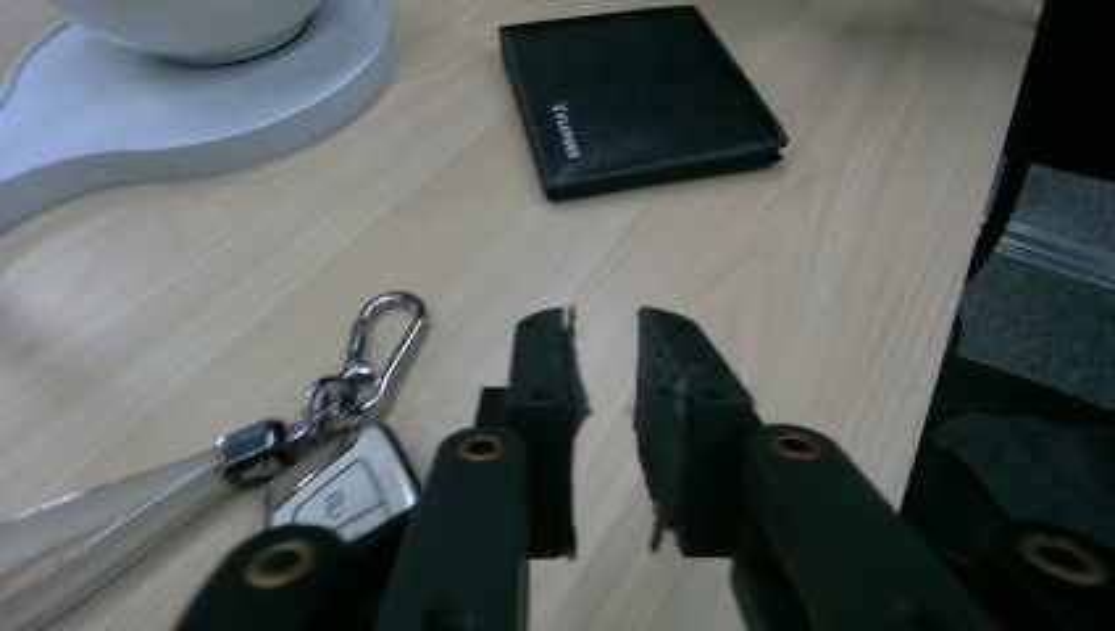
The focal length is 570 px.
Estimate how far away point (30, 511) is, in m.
0.138
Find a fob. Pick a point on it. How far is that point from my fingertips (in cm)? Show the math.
Where the fingertips would meet: pixel (606, 353), depth: about 11.4 cm
Fob: pixel (345, 490), depth: about 13.6 cm
Ahead = object depth - fingertip depth = 13.6 - 11.4 = 2.2 cm
Right of the fingertips: about -6.0 cm
Down from the fingertips: about 3.4 cm
Total distance = sqrt(ahead^2 + right^2 + down^2) = sqrt(2.2^2 + (-6.0)^2 + 3.4^2) = 7.2 cm
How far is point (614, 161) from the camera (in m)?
0.219
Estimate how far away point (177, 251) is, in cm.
20.5
